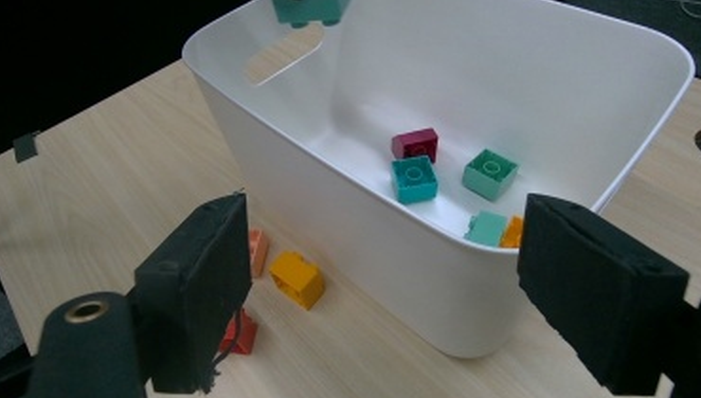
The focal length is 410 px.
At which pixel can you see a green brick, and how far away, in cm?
[491,173], 32.7 cm

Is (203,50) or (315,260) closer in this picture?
(203,50)

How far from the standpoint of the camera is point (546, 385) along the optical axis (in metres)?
0.252

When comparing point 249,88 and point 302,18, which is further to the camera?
point 249,88

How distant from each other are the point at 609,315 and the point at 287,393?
0.240 metres

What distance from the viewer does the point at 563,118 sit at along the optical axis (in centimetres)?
28.6

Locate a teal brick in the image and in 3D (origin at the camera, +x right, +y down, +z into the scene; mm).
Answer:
[413, 179], at (53, -17, 347)

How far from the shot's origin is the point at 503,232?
0.920 feet

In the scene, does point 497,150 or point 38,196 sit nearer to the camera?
point 497,150

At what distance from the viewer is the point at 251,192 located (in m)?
0.376

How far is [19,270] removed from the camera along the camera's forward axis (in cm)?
34.8

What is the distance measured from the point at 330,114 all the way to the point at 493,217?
0.193 m

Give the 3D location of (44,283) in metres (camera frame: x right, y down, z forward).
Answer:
(-0.253, 0.070, 0.337)

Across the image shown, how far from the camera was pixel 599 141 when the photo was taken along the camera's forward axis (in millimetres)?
271

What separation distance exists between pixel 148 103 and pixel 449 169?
1.177 feet

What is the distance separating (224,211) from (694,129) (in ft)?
1.457

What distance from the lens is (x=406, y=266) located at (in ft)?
0.663

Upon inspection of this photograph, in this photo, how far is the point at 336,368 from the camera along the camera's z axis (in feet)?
0.892

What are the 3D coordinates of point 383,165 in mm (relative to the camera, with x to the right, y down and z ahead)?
(30, -30, 373)
